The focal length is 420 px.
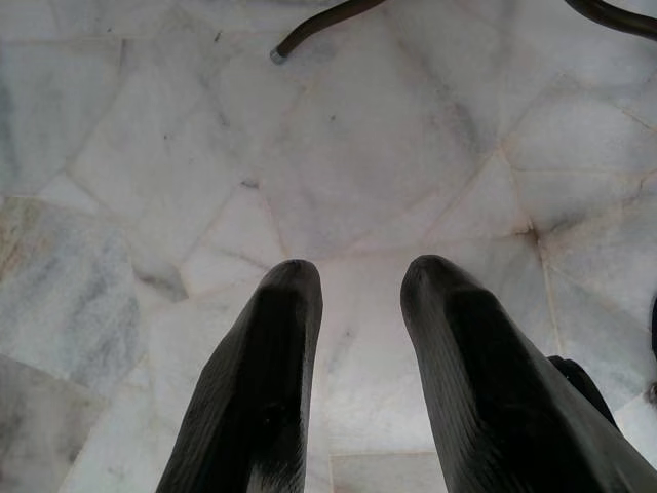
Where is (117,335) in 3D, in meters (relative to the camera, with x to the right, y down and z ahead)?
(-0.409, 0.165, 0.796)

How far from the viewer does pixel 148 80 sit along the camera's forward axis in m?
0.81

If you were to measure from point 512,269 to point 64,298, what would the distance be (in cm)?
83.5

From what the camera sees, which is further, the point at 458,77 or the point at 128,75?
the point at 128,75

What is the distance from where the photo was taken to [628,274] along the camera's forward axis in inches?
23.91

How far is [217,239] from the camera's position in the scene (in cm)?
75.5

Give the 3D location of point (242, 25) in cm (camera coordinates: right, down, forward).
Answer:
(-16.6, -41.7, 77.5)

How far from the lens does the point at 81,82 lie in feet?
2.74

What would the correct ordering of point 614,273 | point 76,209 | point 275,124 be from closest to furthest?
1. point 614,273
2. point 275,124
3. point 76,209

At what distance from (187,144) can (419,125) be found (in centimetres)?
42.6

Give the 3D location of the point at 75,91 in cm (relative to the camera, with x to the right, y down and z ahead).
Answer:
(-51.6, -31.6, 83.6)

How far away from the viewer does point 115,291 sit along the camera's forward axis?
80.2cm

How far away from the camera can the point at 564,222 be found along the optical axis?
631 millimetres

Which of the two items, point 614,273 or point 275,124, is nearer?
point 614,273

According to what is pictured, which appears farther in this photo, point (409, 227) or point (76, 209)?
point (76, 209)

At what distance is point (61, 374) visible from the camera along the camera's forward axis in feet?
2.71

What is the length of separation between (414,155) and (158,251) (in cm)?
49.5

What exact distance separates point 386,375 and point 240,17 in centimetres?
69.4

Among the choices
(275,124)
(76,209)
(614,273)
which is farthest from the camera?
(76,209)

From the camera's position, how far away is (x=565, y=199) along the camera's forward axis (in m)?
0.63

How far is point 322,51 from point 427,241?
379mm

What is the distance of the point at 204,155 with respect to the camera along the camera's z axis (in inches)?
30.41

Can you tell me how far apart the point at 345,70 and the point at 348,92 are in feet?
0.13
